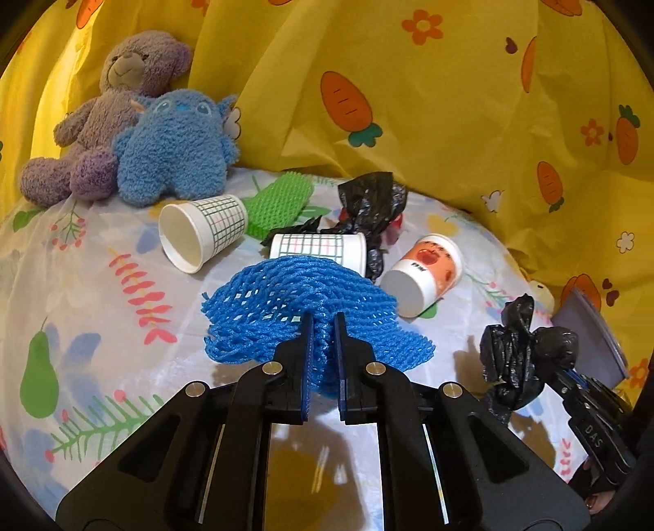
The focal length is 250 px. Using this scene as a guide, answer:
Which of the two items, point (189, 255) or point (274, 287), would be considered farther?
point (189, 255)

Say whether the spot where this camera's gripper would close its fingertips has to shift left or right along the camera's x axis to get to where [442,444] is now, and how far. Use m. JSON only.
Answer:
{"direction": "right", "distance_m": 0.034}

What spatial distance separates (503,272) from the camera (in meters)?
0.362

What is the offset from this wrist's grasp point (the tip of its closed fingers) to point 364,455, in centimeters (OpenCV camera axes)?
(2.8, 10.0, 0.1)

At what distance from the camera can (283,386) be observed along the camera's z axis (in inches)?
2.81

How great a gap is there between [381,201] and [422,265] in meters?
0.082

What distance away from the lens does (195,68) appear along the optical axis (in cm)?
28.8

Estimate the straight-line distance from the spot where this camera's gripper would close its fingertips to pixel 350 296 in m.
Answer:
0.021

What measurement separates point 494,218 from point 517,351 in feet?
1.391

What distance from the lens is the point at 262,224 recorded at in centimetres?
27.2

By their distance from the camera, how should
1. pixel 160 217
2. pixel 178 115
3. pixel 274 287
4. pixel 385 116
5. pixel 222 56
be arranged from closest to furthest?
pixel 274 287
pixel 160 217
pixel 178 115
pixel 222 56
pixel 385 116

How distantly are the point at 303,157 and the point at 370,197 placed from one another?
184 millimetres

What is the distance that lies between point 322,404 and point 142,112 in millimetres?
448

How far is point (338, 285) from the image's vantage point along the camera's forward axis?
0.133 metres

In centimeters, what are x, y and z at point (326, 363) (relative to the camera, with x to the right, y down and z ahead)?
(0.1, 5.0, 11.2)

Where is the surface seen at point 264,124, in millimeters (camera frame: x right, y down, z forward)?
(-89, -203, 326)

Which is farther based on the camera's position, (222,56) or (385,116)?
(385,116)

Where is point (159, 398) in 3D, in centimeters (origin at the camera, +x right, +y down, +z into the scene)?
(-11.3, 9.5, 12.4)

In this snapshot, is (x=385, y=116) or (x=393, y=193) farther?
(x=385, y=116)

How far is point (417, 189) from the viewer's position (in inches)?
18.58

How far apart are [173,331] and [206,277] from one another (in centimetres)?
6.6

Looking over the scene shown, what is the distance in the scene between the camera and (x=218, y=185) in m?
0.315

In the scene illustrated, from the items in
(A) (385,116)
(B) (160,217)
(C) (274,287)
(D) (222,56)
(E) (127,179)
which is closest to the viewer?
(C) (274,287)

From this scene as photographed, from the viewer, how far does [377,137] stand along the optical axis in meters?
0.435

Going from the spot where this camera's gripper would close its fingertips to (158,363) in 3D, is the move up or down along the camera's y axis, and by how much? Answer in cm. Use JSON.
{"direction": "down", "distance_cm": 4.2}

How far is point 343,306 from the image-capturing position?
129 mm

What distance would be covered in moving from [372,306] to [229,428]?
0.340ft
